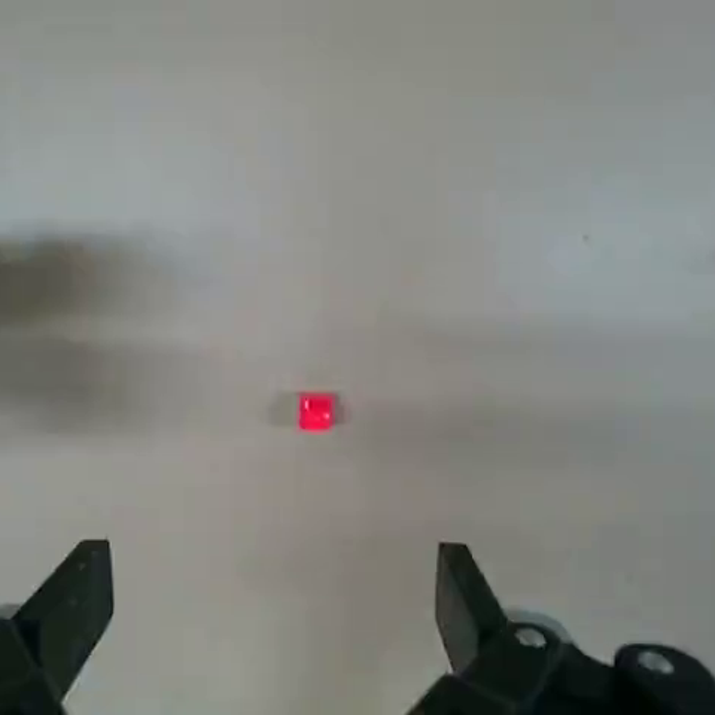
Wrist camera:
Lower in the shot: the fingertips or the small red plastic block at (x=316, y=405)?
the fingertips
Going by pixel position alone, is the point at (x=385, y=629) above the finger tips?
no
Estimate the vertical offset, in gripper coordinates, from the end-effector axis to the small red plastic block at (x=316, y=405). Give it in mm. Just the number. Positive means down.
39
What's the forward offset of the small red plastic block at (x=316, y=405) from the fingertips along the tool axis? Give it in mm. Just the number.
399
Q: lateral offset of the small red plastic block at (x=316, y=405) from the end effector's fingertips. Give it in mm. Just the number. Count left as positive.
-10
